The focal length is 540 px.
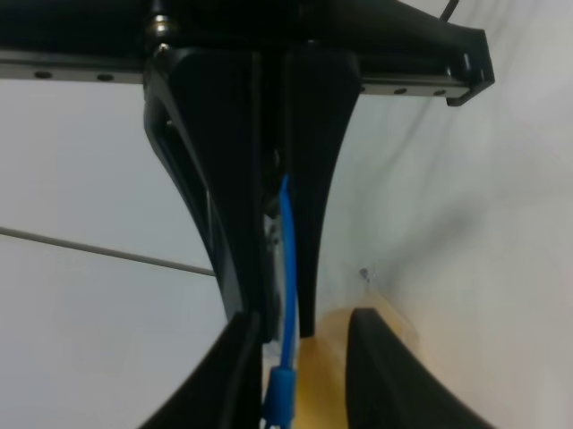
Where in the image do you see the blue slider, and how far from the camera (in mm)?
[278, 393], 120 mm

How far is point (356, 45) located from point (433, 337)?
187 millimetres

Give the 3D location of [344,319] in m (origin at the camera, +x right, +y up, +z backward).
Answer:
(0.029, -0.056, -0.298)

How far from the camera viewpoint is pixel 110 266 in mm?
536

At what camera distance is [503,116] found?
297 millimetres

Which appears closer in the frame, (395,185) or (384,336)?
(384,336)

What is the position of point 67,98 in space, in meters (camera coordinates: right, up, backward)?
(-0.218, 0.116, -0.534)

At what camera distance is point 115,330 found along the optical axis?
20.13 inches

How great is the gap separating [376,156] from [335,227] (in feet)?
0.202

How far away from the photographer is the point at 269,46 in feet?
0.488

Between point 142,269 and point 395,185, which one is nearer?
point 395,185

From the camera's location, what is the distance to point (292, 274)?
0.139 m

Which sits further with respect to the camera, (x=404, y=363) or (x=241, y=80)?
(x=241, y=80)

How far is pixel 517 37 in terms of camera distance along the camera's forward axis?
0.303 metres

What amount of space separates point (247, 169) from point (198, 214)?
36 millimetres

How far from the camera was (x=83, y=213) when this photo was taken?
535 millimetres

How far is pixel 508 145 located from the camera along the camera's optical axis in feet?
0.952

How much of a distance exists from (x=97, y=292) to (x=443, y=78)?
0.424 metres
